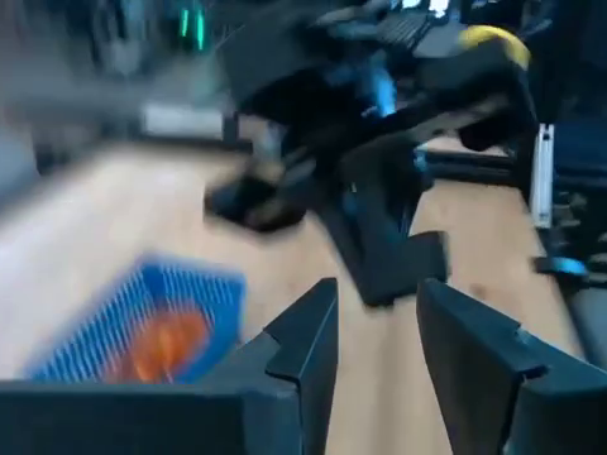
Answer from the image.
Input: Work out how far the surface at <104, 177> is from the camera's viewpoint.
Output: 0.664 m.
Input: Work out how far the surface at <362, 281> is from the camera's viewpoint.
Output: 0.200 m.
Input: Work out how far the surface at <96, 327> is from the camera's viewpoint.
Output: 0.367 m.
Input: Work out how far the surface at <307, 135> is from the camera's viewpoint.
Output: 0.225 m.
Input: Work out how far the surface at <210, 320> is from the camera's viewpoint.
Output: 0.404 m.
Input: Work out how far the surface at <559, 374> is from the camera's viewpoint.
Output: 0.055 m.
